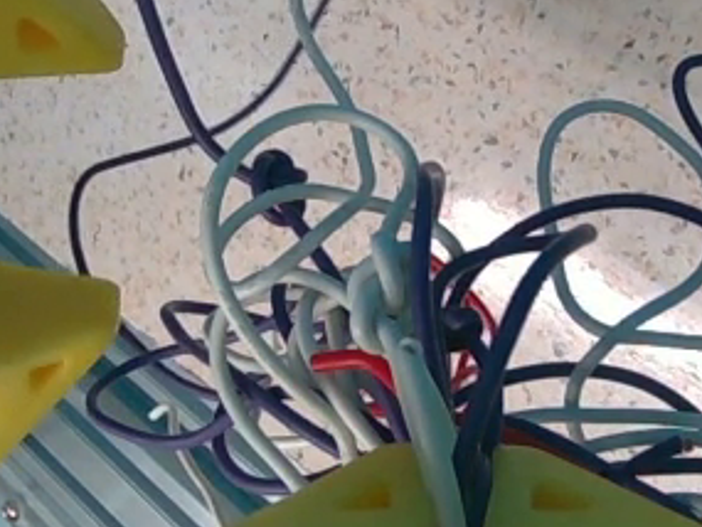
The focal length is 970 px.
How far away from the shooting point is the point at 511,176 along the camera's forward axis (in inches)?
10.32

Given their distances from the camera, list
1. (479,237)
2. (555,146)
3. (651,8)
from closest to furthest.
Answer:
(651,8)
(555,146)
(479,237)

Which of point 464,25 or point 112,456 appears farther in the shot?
point 112,456

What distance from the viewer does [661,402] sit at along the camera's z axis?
0.814ft

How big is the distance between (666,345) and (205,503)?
0.200 m

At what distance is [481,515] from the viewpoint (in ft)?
0.258

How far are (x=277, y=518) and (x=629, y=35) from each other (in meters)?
0.185

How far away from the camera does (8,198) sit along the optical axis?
1.378 ft

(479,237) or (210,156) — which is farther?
(210,156)

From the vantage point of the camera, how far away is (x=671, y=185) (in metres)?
0.233

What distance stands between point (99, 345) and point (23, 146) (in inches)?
10.23

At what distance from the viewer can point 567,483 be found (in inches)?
3.29

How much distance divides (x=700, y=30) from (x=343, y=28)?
11.1 centimetres

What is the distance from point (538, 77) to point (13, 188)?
9.96 inches

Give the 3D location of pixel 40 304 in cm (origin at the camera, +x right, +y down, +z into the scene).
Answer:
(-5.3, 0.6, 17.3)

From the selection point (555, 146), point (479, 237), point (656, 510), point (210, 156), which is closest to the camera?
point (656, 510)

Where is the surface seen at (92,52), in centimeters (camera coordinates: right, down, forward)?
(-3.6, -3.0, 13.8)

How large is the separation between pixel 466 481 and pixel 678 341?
170 mm

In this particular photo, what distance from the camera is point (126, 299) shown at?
0.382m

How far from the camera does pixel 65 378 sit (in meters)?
0.170

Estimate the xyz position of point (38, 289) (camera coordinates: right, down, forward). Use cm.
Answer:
(-5.4, 0.4, 17.6)

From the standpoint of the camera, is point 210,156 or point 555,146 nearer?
point 555,146

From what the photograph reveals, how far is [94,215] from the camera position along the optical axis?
38.5cm
